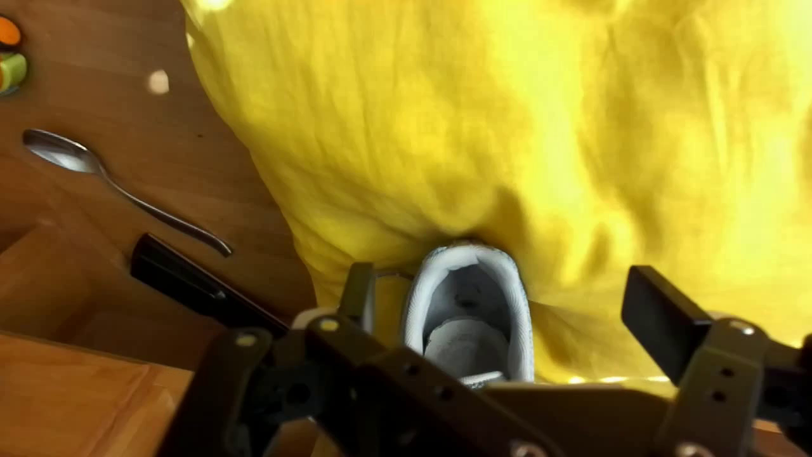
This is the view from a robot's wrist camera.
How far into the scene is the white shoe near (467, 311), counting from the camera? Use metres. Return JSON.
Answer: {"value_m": 0.284}
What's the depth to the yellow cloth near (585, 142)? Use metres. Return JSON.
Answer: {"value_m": 0.238}
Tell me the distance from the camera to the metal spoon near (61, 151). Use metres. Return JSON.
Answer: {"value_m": 0.429}
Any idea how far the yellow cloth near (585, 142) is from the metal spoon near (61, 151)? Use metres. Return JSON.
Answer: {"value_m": 0.454}
